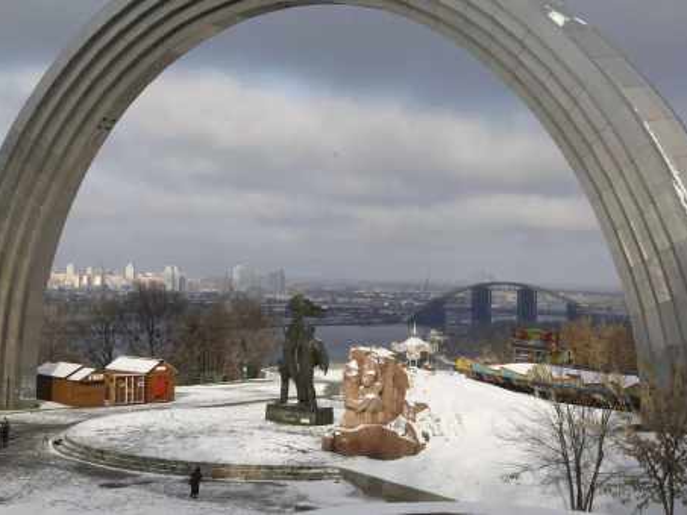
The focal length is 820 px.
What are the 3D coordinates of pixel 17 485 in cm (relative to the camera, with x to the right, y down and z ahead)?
(-838, 587, 2104)

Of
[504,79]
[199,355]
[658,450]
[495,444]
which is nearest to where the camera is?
[658,450]

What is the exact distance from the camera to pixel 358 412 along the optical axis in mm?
24012

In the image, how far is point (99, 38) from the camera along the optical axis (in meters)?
35.5

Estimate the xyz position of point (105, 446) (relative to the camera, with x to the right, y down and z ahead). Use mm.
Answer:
(-7286, 5780, 25029)

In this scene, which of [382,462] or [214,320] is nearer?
[382,462]

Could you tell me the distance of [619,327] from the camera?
6515 cm

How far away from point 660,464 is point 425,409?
28.8 feet

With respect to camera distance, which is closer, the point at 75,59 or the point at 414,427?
the point at 414,427

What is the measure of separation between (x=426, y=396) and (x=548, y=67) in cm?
1085

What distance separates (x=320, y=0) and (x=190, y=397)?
21.0 metres

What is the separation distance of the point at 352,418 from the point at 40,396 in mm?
22302

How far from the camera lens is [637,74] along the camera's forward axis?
24.4 metres

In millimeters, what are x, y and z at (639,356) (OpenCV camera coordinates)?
(8326, 2798, 22869)

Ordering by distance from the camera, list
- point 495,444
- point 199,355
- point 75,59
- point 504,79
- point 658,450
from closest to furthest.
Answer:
point 658,450 < point 495,444 < point 504,79 < point 75,59 < point 199,355

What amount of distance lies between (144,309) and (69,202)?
3834 centimetres

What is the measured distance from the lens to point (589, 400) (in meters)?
25.7

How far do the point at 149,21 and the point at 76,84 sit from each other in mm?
4635

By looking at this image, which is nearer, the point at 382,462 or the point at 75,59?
the point at 382,462

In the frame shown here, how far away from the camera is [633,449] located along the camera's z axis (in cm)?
1660

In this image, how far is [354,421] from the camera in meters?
24.1

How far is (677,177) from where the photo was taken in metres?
22.9

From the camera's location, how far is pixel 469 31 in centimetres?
2760
